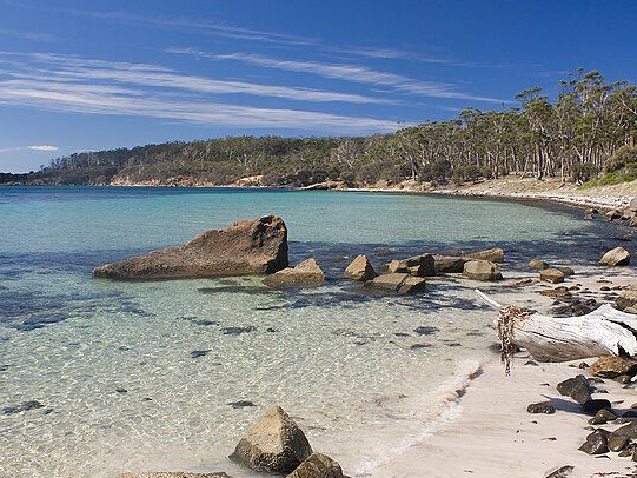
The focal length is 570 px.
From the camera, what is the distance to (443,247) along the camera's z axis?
3063 cm

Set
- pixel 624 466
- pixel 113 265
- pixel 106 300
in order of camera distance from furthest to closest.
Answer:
pixel 113 265 → pixel 106 300 → pixel 624 466

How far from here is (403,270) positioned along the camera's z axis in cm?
2087

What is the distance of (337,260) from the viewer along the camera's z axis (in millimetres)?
25320

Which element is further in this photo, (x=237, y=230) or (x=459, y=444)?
(x=237, y=230)

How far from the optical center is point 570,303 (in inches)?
636

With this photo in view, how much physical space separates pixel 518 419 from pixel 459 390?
4.69 feet

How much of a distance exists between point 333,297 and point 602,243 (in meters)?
19.9

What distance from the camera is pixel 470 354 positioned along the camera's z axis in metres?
11.8

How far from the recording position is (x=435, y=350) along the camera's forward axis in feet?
39.8

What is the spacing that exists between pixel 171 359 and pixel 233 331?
244 cm

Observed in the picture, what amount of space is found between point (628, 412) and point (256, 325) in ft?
27.3

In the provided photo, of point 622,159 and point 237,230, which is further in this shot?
point 622,159

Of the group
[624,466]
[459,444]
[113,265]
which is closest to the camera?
[624,466]

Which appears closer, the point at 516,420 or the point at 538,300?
the point at 516,420

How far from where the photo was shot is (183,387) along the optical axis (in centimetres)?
965

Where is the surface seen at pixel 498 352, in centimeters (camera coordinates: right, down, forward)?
(374, 237, 1201)

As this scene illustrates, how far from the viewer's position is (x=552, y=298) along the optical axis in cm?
1703

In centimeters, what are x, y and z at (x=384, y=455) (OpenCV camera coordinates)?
(86, 282, 741)

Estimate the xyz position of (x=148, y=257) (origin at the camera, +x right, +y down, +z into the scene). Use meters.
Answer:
(-6.33, 0.69, 21.11)

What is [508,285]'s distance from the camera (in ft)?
63.6

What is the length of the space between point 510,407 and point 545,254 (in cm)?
1965

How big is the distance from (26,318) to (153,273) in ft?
21.1
